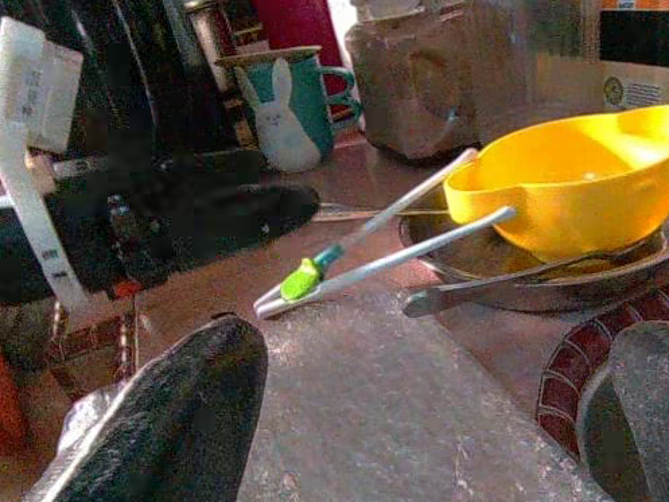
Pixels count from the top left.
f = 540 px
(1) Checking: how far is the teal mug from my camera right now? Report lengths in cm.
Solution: 48.5 centimetres
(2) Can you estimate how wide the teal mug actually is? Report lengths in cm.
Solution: 10.5 centimetres
